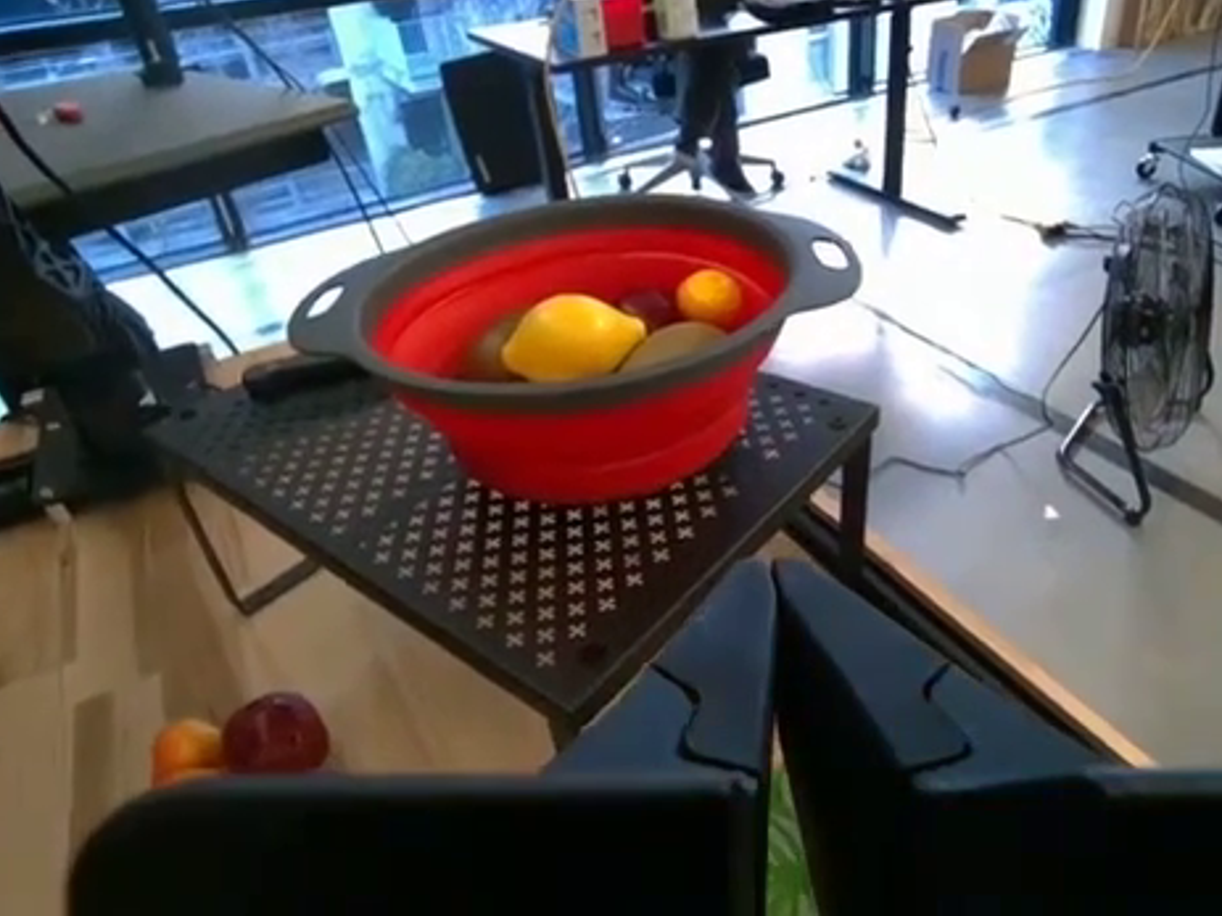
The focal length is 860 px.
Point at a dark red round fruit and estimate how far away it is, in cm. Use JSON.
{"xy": [275, 740], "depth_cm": 40.1}
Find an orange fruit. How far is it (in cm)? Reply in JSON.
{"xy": [188, 743], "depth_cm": 41.5}
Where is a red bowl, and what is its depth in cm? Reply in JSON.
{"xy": [581, 442], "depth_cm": 31.8}
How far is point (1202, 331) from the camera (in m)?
1.844
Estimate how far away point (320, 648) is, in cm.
49.7
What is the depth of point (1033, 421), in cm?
209.1
